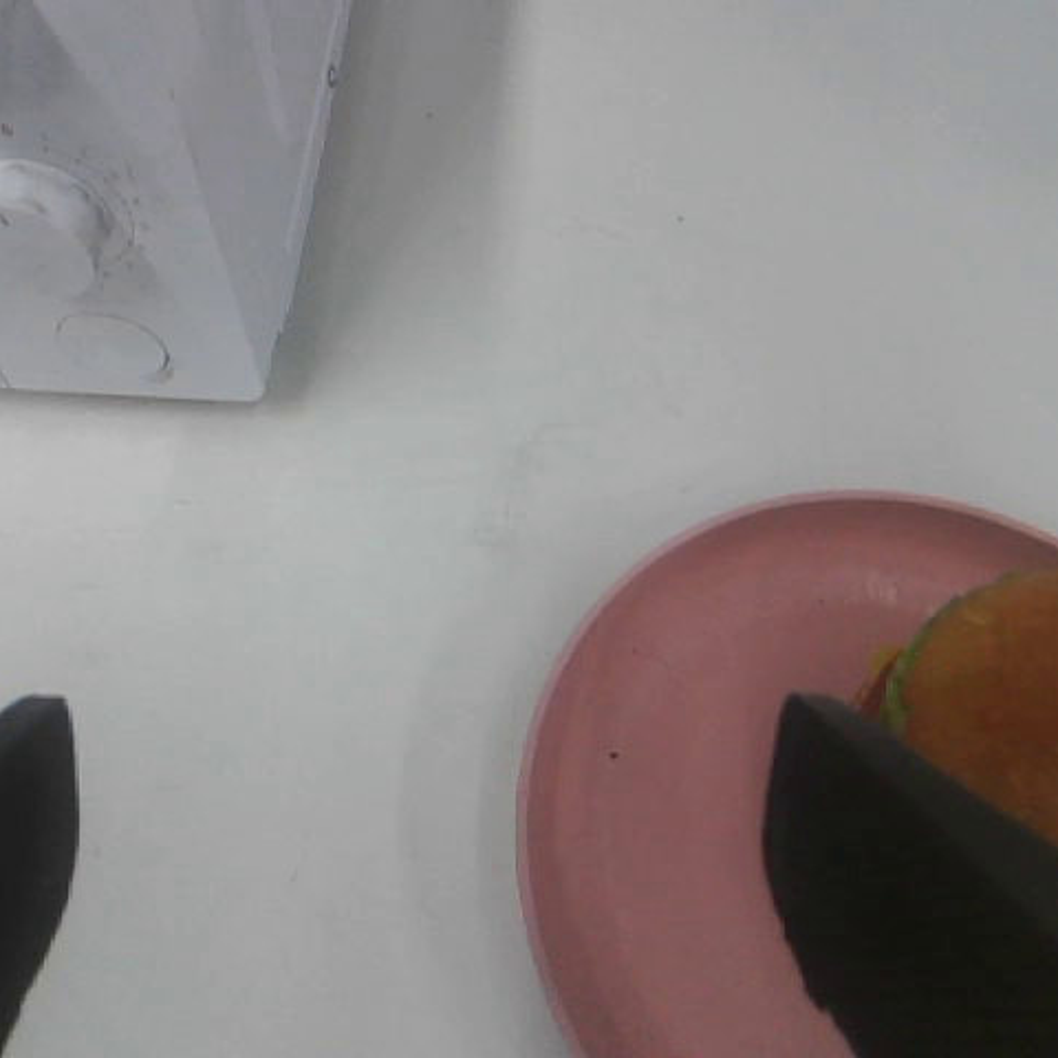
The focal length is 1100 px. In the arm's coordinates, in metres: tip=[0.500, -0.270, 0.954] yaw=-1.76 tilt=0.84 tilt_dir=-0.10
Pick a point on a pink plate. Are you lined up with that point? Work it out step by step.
Pink plate: pixel (664, 957)
Going straight down, the gripper lands at: (483, 943)
Offset right in the picture ≈ 0.049 m
Offset up in the picture ≈ -0.004 m
Picture right, in the arm's axes = (cos(yaw), sin(yaw)) = (cos(-1.76), sin(-1.76)) = (-0.188, -0.982)
Picture up, in the arm's axes = (-sin(yaw), cos(yaw)) = (0.982, -0.188)
Move = offset right × picture right + offset up × picture up = 0.049 × (-0.188, -0.982) + (-0.004) × (0.982, -0.188) = (-0.013, -0.047) m
Goal = tip + move = (0.500, -0.270) + (-0.013, -0.047) = (0.487, -0.317) m
Length of the move = √((-0.013)² + (-0.047)²) = 0.049 m
Lined up (within 0.02 m)? 0.049 ≥ 0.02, so no
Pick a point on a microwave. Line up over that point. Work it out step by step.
Microwave: pixel (51, 197)
Going straight down, the gripper lands at: (483, 943)
Offset right in the picture ≈ -0.104 m
Offset up in the picture ≈ 0.176 m
Picture right, in the arm's axes = (cos(yaw), sin(yaw)) = (cos(-1.76), sin(-1.76)) = (-0.188, -0.982)
Picture up, in the arm's axes = (-sin(yaw), cos(yaw)) = (0.982, -0.188)
Move = offset right × picture right + offset up × picture up = -0.104 × (-0.188, -0.982) + 0.176 × (0.982, -0.188) = (0.192, 0.069) m
Goal = tip + move = (0.500, -0.270) + (0.192, 0.069) = (0.692, -0.201) m
Length of the move = √(0.192² + 0.069²) = 0.204 m
Lined up already (within 0.02 m)? 0.204 ≥ 0.02, so no
